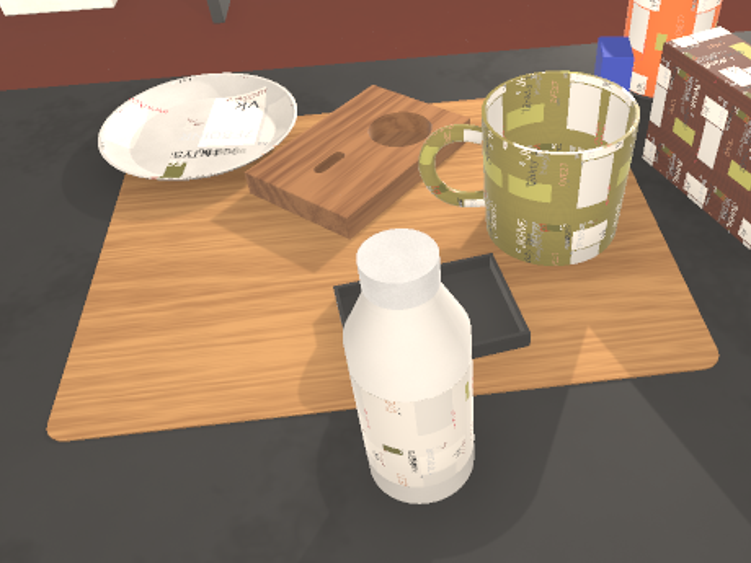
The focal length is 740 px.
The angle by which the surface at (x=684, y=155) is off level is 90°.
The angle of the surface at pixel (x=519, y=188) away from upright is 2°.
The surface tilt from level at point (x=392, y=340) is 64°.
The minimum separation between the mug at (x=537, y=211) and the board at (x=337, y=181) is 3.5 cm.
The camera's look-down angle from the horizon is 42°.
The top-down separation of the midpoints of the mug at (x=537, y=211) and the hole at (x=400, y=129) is 13.5 cm.
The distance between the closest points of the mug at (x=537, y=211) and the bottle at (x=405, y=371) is 12.5 cm.
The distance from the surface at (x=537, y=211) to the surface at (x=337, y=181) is 14.6 cm.
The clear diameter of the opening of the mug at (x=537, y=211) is 8.5 cm.
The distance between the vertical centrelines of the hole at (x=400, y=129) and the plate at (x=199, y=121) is 15.4 cm.
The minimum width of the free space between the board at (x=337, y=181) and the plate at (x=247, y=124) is 0.7 cm.
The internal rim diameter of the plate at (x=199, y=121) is 14.3 cm.
